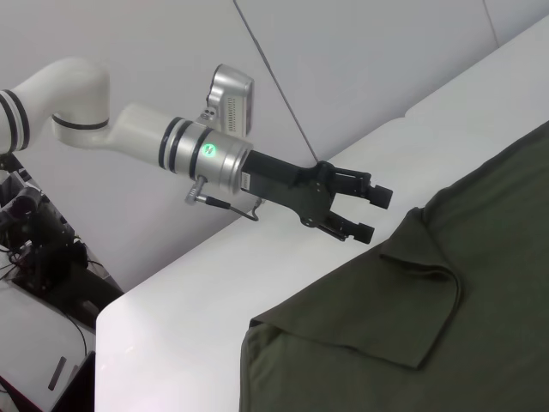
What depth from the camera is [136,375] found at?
596mm

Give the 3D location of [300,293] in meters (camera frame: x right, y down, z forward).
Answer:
(0.022, 0.092, 0.551)

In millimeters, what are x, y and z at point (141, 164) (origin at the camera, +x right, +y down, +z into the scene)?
(-210, -66, 797)

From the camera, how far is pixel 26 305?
160.4 cm

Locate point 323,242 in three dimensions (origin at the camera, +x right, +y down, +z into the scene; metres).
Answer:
(0.054, 0.043, 0.635)

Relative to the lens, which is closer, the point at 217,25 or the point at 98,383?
the point at 98,383

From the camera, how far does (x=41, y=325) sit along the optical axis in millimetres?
1632

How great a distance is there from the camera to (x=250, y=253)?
2.326ft

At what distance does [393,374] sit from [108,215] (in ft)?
1.791

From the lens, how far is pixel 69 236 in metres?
1.520

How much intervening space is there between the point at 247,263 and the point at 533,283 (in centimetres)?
36.7

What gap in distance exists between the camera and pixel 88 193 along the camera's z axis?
788 mm

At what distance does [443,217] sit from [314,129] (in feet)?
1.209

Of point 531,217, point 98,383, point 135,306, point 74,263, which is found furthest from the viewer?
point 74,263

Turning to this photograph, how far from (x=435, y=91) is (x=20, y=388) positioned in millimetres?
1542

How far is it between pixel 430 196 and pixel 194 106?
38.5cm

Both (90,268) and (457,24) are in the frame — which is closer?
(457,24)

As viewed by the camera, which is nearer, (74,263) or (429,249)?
(429,249)

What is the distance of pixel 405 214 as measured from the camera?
59.9cm

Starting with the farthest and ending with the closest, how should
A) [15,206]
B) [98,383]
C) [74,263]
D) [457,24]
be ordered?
[74,263] → [15,206] → [457,24] → [98,383]

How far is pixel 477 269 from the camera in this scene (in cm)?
45.8

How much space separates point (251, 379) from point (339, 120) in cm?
50.7

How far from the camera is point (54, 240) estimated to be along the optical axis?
149.0cm
